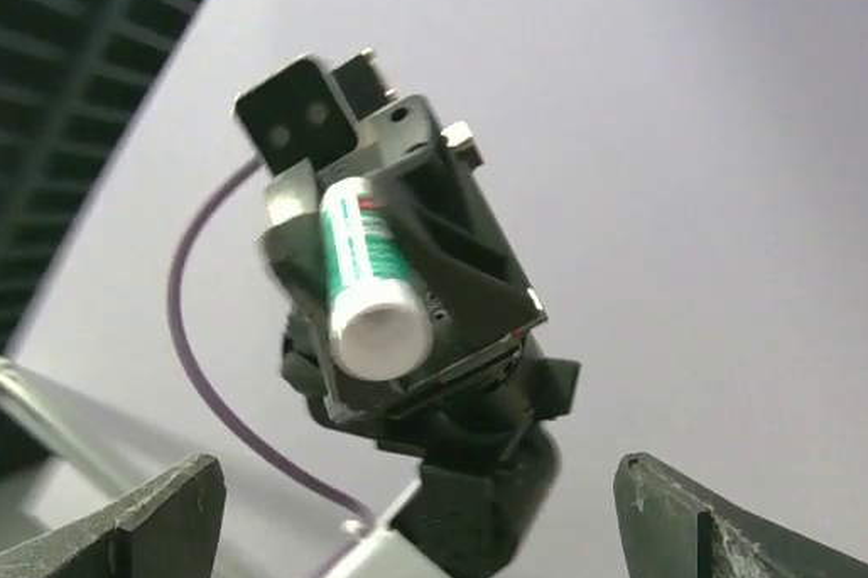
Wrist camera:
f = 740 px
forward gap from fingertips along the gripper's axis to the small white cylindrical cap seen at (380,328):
31 millimeters
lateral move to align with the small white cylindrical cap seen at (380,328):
left 8 millimeters
